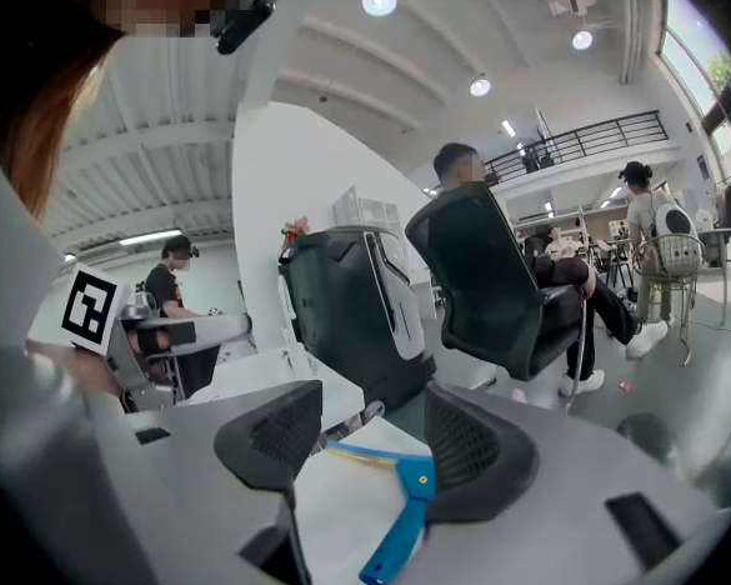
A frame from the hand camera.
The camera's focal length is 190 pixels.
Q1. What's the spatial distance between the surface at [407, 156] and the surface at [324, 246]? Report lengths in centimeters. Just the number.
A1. 721.0

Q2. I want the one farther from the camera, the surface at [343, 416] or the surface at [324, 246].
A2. surface at [324, 246]

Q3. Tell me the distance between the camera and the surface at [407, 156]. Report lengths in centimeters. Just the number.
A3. 598.8

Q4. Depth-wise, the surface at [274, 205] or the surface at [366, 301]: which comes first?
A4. surface at [366, 301]

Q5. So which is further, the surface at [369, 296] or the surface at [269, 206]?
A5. surface at [269, 206]

